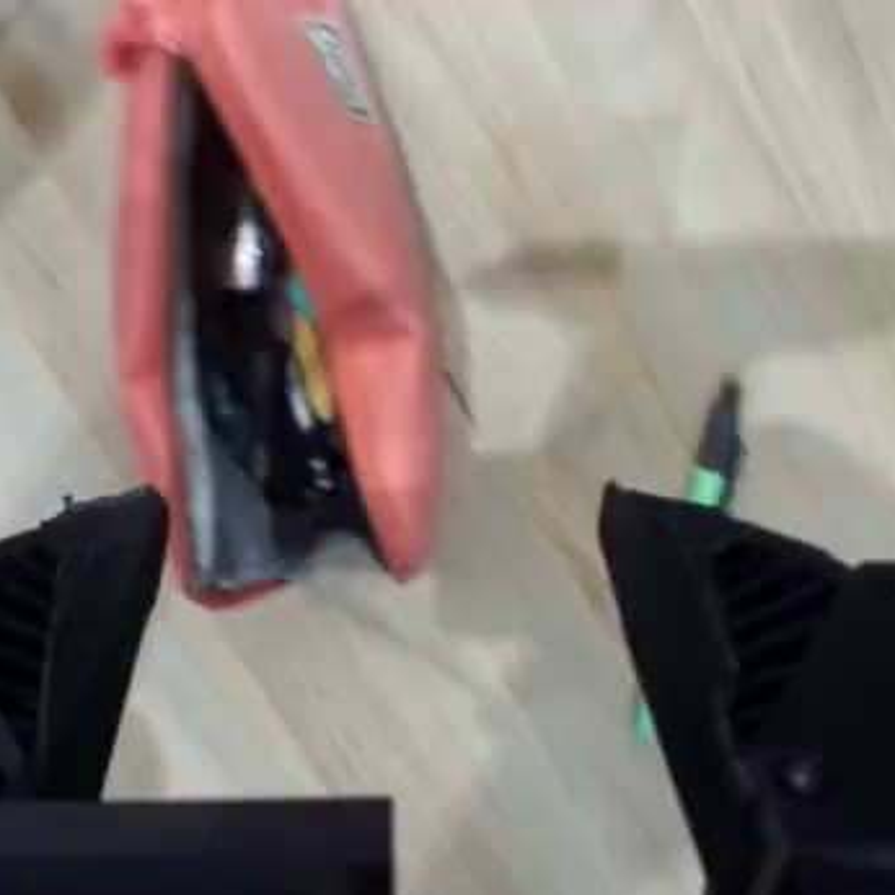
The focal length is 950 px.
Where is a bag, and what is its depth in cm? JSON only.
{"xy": [278, 350], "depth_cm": 33.4}
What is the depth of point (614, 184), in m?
0.342
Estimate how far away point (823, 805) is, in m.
0.104
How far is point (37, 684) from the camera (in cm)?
13.1
